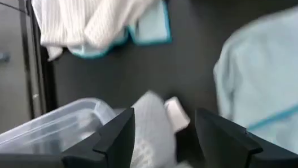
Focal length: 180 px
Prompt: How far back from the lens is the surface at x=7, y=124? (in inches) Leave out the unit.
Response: 67.6

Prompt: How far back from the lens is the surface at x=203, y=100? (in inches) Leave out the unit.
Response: 11.4

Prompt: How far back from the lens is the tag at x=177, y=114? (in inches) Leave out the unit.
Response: 11.5

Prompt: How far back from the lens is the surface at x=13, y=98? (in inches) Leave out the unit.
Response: 67.1

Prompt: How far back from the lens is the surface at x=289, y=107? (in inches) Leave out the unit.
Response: 8.9

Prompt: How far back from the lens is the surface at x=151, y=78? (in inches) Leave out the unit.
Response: 12.6

